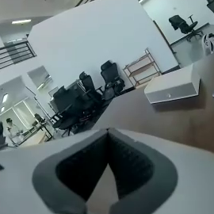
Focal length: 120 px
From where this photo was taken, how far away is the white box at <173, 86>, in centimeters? 47.0 cm
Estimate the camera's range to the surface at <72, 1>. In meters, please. 5.750 m
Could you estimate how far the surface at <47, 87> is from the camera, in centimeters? 807.1 cm
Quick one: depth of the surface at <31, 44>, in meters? 3.869 m
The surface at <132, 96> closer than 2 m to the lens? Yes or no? yes
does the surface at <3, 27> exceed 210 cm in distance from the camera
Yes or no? yes
